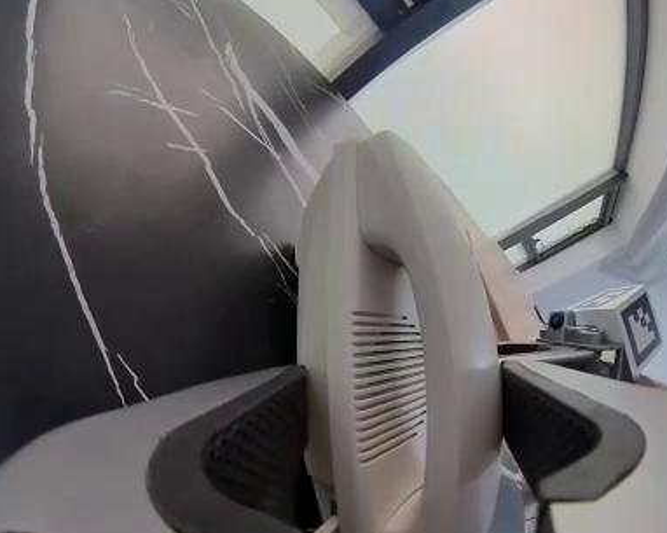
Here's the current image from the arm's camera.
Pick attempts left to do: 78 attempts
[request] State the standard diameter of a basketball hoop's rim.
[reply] 18 inches (about 46 cm)
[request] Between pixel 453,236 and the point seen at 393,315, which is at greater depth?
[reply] The point seen at 393,315.
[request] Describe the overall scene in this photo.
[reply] A gripper with dark textured pads holds a pale plastic object that has a looped handle and a row of slots. A dark surface with white veins fills the left side, and bright window panels with dark frames are at the upper right. A white box with a black-and-white square pattern sits in the background on the right.
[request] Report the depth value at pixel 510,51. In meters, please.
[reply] 0.563 meters.
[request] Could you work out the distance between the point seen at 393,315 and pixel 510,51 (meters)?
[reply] 1.002 meters.
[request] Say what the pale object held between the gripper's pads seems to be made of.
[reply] Hard plastic
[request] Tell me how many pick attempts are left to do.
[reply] 78 attempts
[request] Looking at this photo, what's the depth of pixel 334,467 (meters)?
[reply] 0.103 meters.
